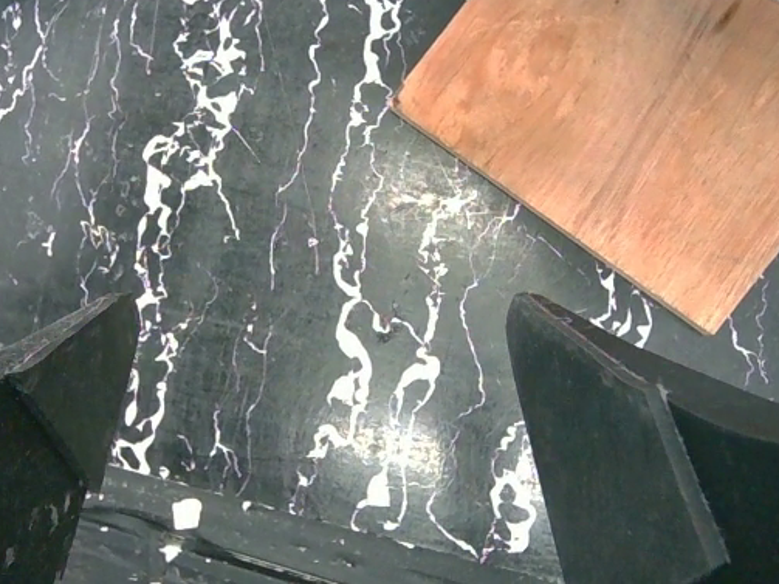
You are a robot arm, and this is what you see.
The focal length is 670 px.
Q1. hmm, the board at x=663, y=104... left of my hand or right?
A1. Right

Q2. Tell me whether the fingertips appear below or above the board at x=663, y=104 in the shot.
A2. Below

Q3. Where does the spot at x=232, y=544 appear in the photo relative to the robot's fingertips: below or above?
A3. Below

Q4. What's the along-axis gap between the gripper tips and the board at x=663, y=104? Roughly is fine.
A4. 0.20 m

